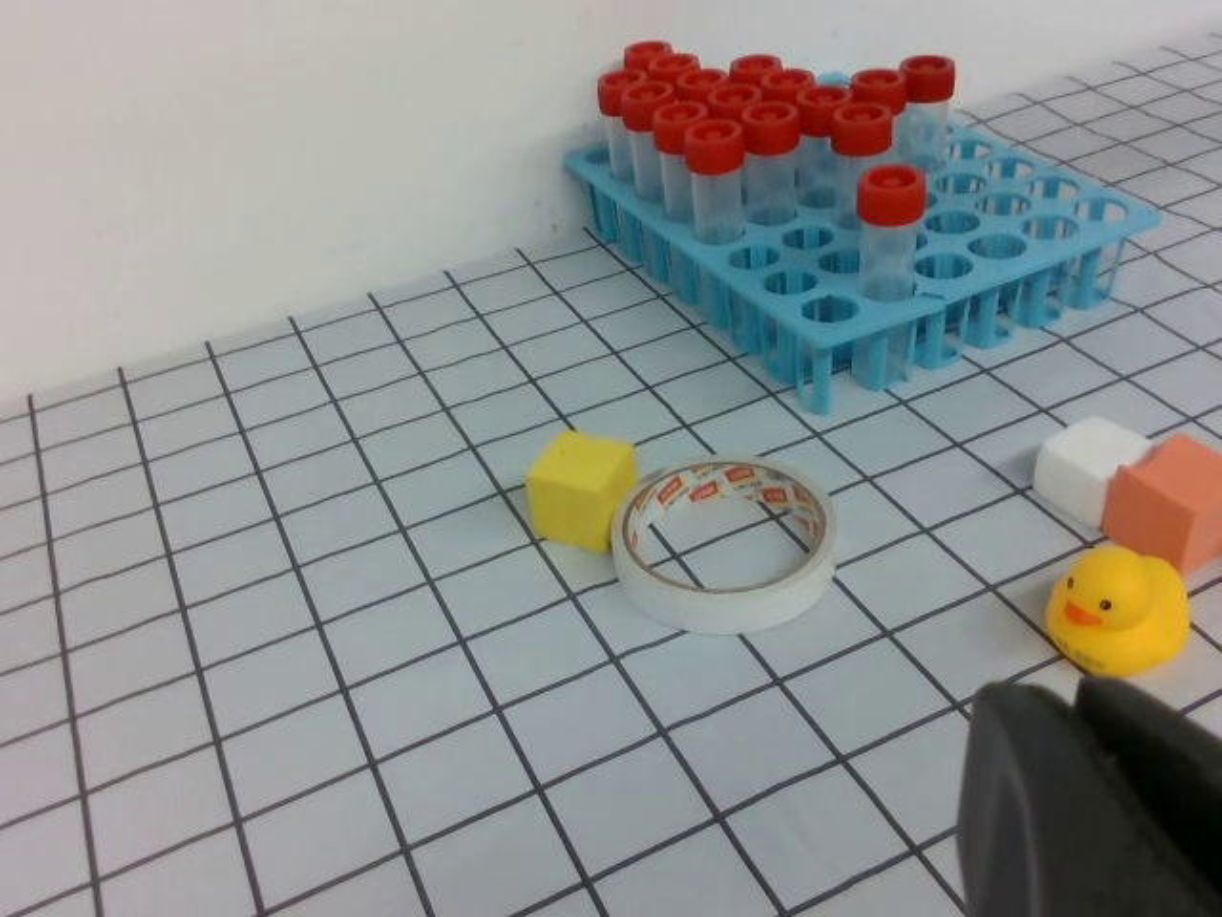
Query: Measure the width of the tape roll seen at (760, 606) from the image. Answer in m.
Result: I'd put it at 0.088 m.
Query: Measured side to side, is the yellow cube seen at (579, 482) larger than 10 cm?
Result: nope
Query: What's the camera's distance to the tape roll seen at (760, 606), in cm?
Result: Around 44.4 cm.
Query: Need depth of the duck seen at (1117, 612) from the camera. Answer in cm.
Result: 39.8 cm.
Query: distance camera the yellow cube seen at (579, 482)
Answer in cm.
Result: Somewhere near 47.6 cm.
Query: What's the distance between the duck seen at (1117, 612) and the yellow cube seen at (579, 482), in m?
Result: Just about 0.206 m.
